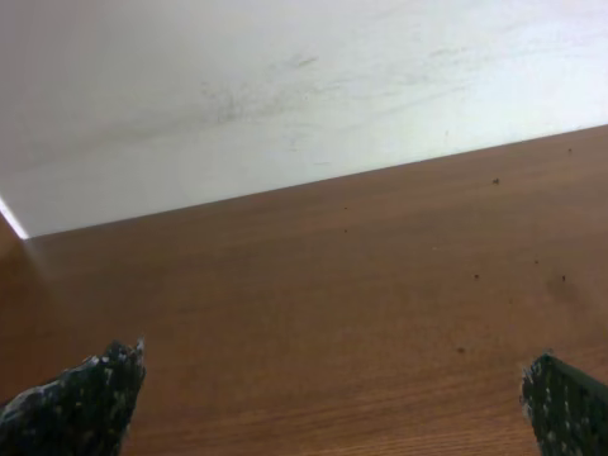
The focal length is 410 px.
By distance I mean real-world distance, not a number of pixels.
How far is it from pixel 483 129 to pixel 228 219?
15.28 inches

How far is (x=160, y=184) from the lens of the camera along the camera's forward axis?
66.1cm

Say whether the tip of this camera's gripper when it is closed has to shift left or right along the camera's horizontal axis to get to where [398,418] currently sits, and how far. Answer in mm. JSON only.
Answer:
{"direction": "right", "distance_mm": 53}

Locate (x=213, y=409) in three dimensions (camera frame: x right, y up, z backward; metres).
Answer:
(-0.065, -0.132, -0.304)

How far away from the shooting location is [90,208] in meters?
0.691

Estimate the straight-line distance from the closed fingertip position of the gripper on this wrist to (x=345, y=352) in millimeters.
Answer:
233

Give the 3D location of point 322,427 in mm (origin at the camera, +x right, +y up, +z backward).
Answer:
(12, -131, -268)

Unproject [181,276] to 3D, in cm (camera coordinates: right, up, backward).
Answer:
(-13.7, -5.5, -47.8)

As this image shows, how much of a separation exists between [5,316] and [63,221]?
0.243 m

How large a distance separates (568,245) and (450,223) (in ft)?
0.383

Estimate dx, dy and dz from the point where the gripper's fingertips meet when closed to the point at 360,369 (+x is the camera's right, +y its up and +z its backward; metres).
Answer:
(0.034, -0.071, -0.206)

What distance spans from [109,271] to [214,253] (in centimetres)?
13.9

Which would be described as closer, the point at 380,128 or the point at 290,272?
the point at 290,272

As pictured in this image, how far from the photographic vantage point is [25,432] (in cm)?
6.5

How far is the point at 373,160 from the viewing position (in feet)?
2.018

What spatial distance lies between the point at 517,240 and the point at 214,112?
0.435 meters

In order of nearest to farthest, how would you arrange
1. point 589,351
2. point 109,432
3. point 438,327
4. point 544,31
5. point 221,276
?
point 109,432 < point 589,351 < point 438,327 < point 221,276 < point 544,31

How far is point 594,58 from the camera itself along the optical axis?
520mm

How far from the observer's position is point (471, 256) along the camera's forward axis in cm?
37.8

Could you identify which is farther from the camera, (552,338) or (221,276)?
(221,276)

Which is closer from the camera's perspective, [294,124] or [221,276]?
[221,276]

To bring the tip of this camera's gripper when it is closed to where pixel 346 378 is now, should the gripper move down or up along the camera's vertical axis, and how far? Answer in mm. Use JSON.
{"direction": "down", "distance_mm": 76}

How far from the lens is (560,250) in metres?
0.355

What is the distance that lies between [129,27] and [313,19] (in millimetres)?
240

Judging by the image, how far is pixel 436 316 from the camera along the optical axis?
1.069ft

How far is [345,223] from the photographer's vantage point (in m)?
0.492

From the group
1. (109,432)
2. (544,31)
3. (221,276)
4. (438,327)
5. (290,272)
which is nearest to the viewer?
(109,432)
